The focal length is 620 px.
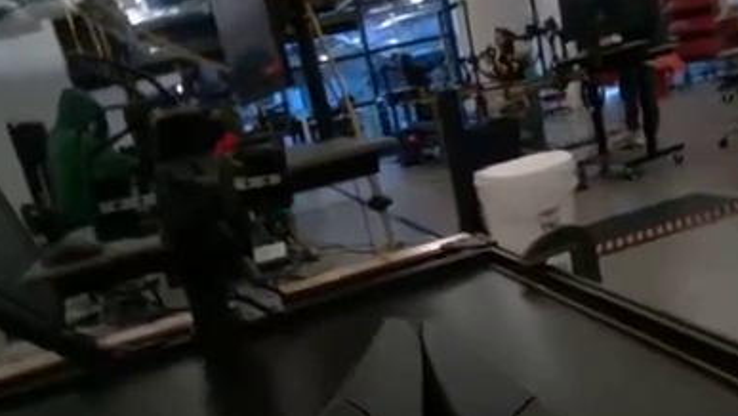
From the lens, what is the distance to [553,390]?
1.558ft

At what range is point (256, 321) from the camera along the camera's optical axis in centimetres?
73.8

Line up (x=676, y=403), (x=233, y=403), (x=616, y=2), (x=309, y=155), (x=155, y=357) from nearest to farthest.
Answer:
(x=676, y=403)
(x=233, y=403)
(x=155, y=357)
(x=309, y=155)
(x=616, y=2)

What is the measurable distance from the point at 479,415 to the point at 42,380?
0.77 metres

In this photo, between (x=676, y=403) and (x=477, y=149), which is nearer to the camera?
(x=676, y=403)

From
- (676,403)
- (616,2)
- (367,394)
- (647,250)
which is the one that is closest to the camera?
(367,394)

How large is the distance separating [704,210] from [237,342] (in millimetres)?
3350

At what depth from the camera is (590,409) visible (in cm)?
43.8

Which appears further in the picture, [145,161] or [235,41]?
[235,41]

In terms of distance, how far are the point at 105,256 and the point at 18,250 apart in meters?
0.63

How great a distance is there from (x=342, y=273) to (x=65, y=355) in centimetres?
35.6

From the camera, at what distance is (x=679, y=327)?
1.618ft

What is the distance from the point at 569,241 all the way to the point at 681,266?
2.39 m

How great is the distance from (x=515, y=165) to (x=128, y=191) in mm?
2478

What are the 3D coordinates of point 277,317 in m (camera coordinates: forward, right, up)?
(0.744, -0.111, -0.133)

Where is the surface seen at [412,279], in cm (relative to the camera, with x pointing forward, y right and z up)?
(79.4, 5.6, -9.2)

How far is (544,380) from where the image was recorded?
0.49 metres

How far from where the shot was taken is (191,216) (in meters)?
0.57

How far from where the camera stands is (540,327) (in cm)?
58.5

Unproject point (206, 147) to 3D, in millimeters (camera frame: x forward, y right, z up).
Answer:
(620, -162, 59)

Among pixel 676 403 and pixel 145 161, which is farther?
pixel 145 161

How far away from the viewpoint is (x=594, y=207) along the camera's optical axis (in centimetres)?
396.3

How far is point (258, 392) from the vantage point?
58.2cm
